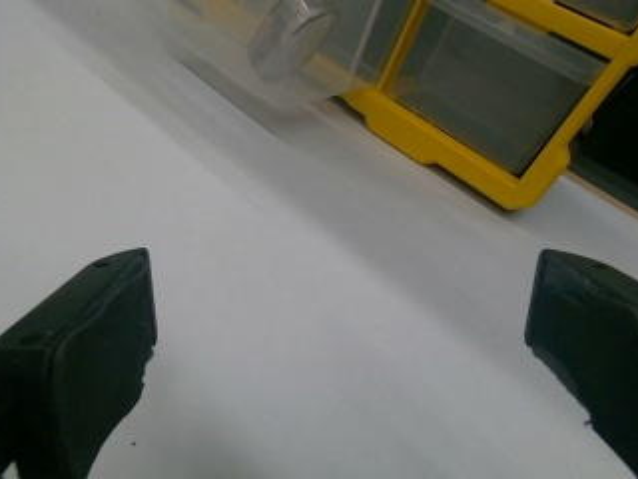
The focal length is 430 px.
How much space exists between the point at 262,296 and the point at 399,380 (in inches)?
2.45

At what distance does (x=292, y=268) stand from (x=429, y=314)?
0.07 m

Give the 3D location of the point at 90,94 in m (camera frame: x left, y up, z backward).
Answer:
(0.128, 0.081, -0.236)

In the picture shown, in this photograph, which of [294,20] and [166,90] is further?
[166,90]

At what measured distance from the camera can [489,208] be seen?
1.004 feet

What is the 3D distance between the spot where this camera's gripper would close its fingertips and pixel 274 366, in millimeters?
58

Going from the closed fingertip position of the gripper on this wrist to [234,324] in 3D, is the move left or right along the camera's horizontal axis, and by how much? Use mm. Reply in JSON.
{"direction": "left", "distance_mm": 36}

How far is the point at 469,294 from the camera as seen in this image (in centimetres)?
22.4

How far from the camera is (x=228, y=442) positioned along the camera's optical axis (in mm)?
127

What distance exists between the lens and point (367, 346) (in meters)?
0.17

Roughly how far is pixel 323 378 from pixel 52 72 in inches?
8.94

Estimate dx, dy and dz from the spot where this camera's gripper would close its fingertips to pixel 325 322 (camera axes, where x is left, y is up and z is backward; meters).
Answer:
(0.002, -0.027, -0.063)

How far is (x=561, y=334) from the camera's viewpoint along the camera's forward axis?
0.285ft

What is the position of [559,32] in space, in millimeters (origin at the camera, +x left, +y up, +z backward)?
(-135, 117, -248)

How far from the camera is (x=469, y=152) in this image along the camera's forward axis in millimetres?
301

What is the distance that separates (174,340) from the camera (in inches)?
5.71

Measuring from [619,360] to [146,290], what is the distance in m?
0.09

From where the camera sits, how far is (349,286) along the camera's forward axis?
19.6 cm

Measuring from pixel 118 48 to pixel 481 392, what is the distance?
301 millimetres

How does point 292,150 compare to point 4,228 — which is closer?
point 4,228

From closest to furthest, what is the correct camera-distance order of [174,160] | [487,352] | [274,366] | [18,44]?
1. [274,366]
2. [487,352]
3. [174,160]
4. [18,44]

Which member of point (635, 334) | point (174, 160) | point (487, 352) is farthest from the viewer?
point (174, 160)

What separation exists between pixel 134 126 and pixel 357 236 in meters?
0.13

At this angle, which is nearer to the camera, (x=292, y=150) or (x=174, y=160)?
(x=174, y=160)

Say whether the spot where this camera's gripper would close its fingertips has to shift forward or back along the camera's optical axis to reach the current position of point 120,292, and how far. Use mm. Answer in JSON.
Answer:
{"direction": "back", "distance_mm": 36}

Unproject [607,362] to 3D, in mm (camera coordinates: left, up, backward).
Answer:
(-49, -21, -76)

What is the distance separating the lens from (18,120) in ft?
0.65
